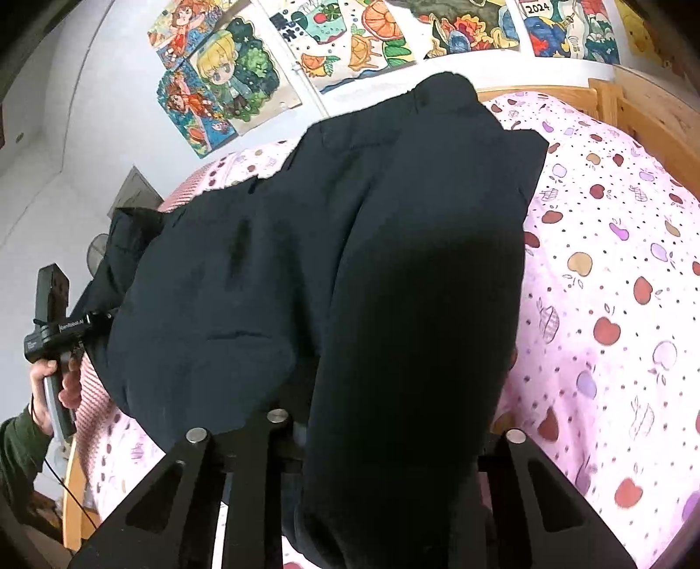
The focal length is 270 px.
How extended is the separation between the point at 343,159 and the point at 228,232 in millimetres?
105

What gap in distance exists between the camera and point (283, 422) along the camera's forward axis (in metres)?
0.076

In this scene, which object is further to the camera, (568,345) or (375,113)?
(375,113)

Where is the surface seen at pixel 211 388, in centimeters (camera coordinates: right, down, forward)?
(-8.1, 5.3, 13.5)

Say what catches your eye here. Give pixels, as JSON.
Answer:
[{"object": "pink apple-print sheet", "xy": [613, 285]}]

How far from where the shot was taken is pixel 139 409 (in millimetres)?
146

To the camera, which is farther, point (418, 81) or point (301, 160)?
point (418, 81)

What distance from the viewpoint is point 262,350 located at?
136 millimetres

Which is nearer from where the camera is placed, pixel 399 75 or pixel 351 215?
pixel 351 215

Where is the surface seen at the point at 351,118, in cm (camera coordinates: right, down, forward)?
(0.0, -15.4, 19.9)

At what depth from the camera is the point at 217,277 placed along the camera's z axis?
0.562 ft

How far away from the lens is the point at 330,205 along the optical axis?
0.172 meters

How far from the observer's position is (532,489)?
4.6 cm

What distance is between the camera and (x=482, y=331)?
0.091 m

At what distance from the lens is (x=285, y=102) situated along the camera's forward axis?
58.3 centimetres

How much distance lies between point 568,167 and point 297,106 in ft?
2.191

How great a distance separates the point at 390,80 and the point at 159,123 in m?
0.881

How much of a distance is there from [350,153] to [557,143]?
0.773 ft
